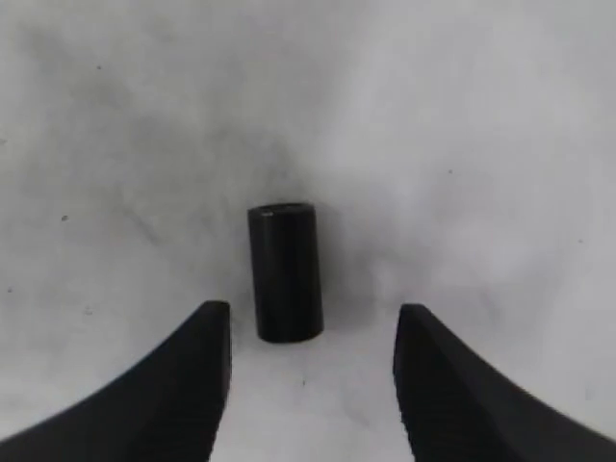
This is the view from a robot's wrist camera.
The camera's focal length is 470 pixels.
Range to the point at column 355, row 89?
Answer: 12.9 cm
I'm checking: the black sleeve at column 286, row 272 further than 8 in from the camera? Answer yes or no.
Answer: No
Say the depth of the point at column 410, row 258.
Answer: 13.6 cm
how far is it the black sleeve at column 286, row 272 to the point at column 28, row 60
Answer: 8.3 cm
